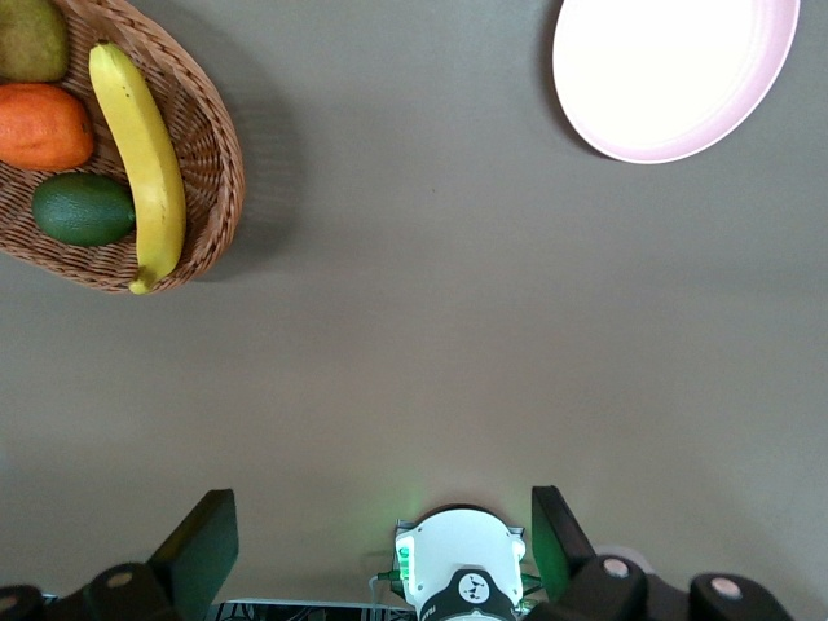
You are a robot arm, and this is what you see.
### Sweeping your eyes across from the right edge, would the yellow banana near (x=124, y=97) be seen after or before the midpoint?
After.

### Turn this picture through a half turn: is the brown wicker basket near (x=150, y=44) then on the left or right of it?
Right.

